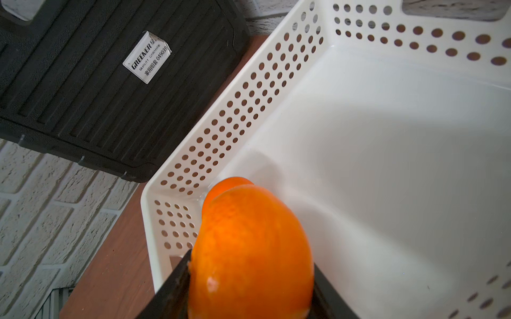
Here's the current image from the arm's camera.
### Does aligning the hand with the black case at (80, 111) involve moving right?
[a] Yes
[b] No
b

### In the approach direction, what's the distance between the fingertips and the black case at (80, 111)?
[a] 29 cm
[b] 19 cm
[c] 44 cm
b

